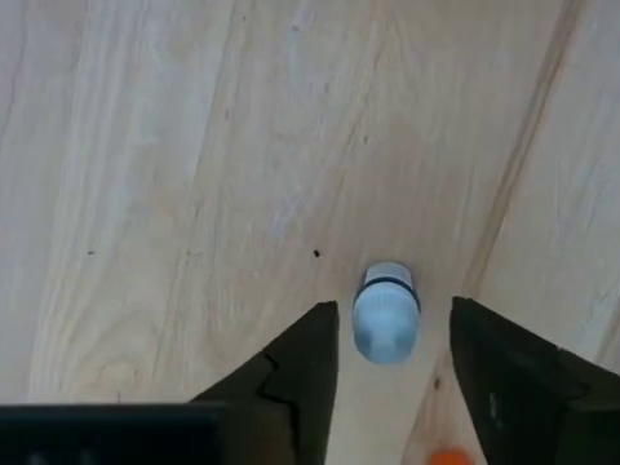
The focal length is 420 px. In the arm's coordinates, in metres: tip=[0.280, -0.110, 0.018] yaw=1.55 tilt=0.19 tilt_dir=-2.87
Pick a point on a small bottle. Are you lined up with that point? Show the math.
Small bottle: pixel (388, 309)
Spot straight below the gripper: (391, 309)
Gap right in the picture ≈ 0.000 m
Gap up in the picture ≈ 0.002 m
Picture right, in the arm's axes = (cos(yaw), sin(yaw)) = (cos(1.55), sin(1.55)) = (0.021, 1.000)
Picture up, in the arm's axes = (-sin(yaw), cos(yaw)) = (-1.000, 0.021)
Move = gap right · picture right + gap up · picture up = 0.000 · (0.021, 1.000) + 0.002 · (-1.000, 0.021) = (-0.002, 0.000) m
New position = tip + move = (0.280, -0.110) + (-0.002, 0.000) = (0.278, -0.110) m
Length of the move = √((-0.002)² + 0.000²) = 0.002 m
Lined up (within 0.02 m)? 0.002 < 0.02, so yes
